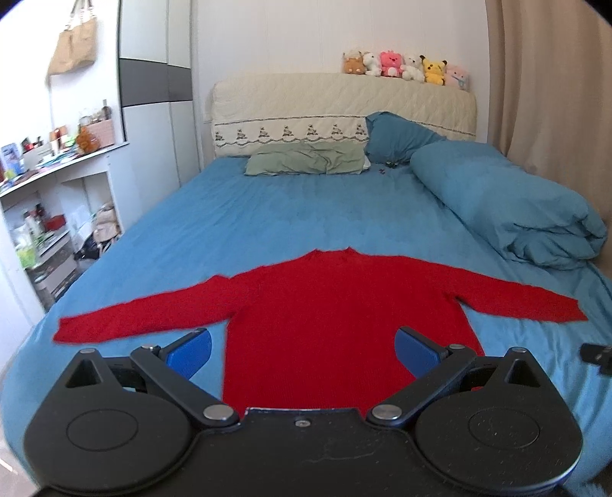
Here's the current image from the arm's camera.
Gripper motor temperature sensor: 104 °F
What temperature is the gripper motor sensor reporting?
The gripper motor sensor reports 104 °F.

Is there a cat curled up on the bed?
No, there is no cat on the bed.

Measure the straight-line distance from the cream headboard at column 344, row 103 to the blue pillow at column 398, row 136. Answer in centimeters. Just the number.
38.7

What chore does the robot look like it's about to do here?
Folding a red garment

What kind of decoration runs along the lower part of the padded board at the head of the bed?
It has a row of small dark motifs along a pale band.

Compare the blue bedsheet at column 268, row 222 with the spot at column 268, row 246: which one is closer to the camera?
spot at column 268, row 246

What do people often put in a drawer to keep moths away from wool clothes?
Cedar blocks or lavender sachets

